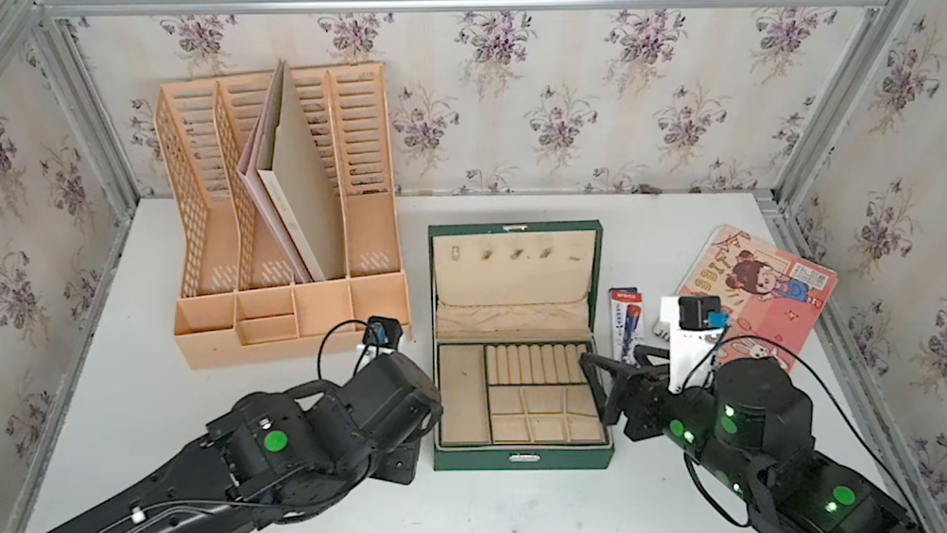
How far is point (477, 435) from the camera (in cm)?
89.7
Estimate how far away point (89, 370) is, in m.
1.027
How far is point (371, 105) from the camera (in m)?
1.108
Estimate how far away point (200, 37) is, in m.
1.047
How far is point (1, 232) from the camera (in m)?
0.926
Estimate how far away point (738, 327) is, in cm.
105.6
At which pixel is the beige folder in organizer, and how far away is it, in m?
(292, 179), 1.011 m
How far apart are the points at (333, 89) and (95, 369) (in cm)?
54.5
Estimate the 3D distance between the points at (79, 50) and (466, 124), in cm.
60.5
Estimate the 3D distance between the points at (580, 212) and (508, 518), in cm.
56.1
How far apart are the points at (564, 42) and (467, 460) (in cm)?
64.1
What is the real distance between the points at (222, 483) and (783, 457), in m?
0.419
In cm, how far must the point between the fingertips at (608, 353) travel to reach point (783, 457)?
23.0
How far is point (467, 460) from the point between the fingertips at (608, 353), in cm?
25.5
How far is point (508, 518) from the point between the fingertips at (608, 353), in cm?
27.4
